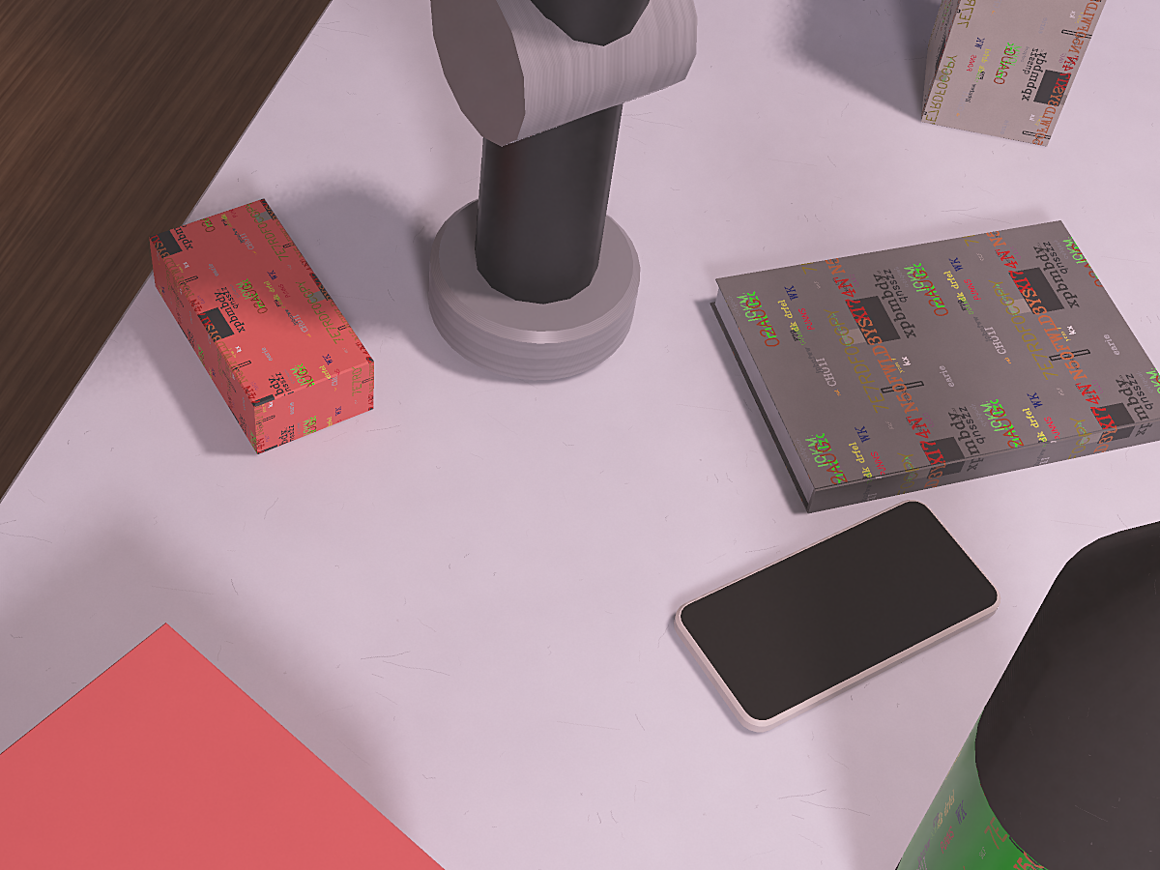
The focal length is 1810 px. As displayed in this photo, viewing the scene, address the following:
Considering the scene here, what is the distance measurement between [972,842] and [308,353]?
380mm

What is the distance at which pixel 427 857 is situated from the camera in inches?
24.61

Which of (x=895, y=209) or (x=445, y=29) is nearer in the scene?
(x=445, y=29)

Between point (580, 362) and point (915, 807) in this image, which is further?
point (580, 362)

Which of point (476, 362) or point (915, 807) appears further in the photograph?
point (476, 362)

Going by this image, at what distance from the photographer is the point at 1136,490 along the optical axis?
0.872m

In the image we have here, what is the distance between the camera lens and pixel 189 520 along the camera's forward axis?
808mm

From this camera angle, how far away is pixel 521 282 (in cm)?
85.1

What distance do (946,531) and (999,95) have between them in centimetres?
28.8

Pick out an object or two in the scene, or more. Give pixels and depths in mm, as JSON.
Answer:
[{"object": "phone", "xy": [834, 614], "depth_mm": 801}]

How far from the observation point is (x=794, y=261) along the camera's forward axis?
0.944m

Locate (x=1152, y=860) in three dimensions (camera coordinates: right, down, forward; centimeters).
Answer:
(17.3, 12.9, 54.9)

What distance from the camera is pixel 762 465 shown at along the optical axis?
0.859 metres

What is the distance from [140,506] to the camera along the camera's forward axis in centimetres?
81.0

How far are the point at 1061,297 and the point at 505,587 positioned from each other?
331 mm

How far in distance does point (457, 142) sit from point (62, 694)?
377 mm

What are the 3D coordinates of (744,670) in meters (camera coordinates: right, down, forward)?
(0.071, 0.101, 0.779)

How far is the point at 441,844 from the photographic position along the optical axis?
2.378ft
